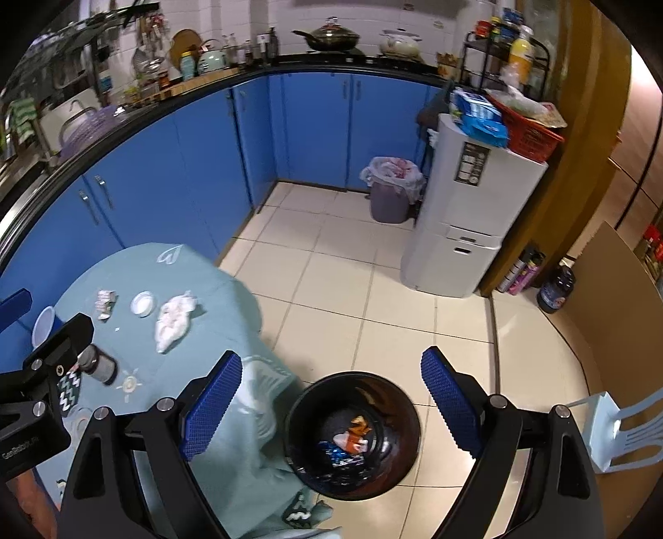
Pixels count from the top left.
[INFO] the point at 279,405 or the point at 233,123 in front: The point at 279,405
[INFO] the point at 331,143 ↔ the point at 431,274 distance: 90.4 cm
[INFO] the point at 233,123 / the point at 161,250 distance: 85.5 cm
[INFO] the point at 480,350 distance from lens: 90.3 cm
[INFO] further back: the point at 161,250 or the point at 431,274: The point at 431,274
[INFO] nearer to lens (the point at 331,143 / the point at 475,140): The point at 475,140
